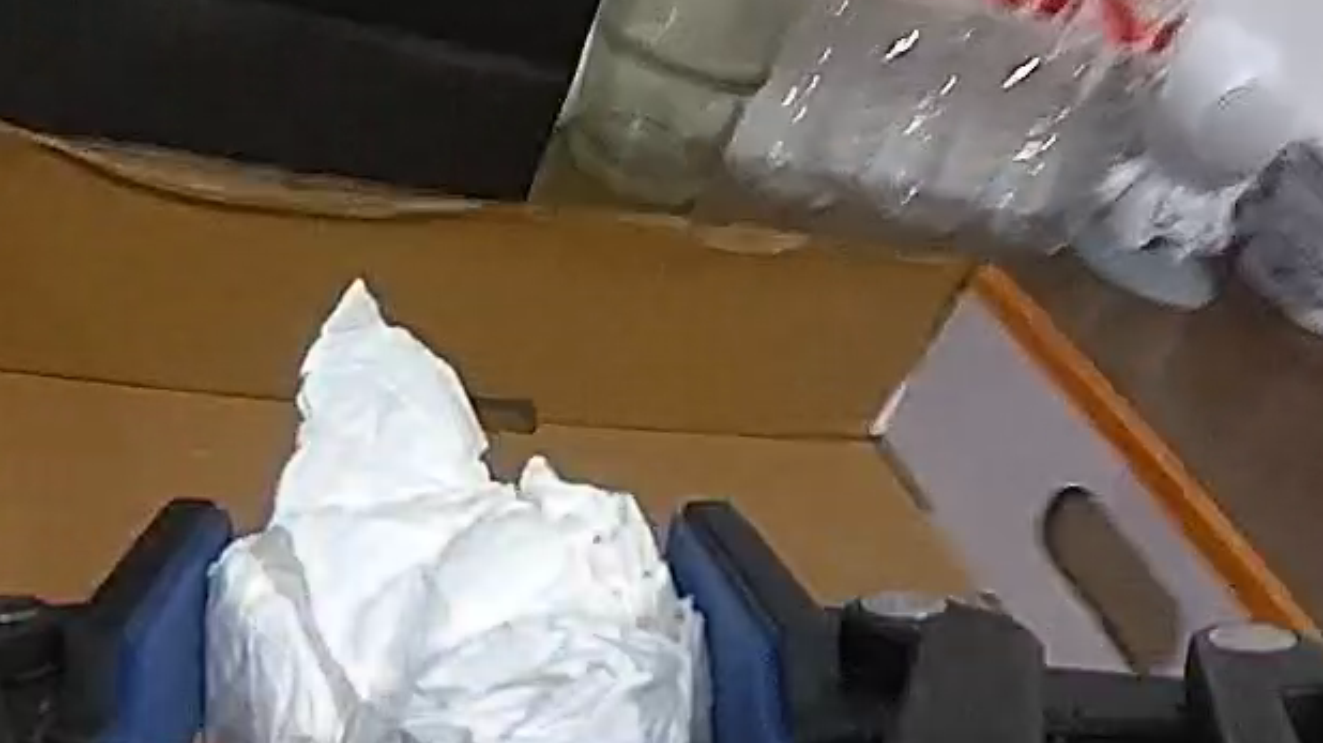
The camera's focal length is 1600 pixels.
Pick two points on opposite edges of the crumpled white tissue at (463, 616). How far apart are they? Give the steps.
Actual size ≈ 4.0 cm
Edge pixels: (222, 565), (703, 667)
Apparent size = √((703 - 222)² + (667 - 565)²) = 492 px
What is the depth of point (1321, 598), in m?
0.501
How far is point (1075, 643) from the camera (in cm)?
40.6
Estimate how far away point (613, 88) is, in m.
0.631
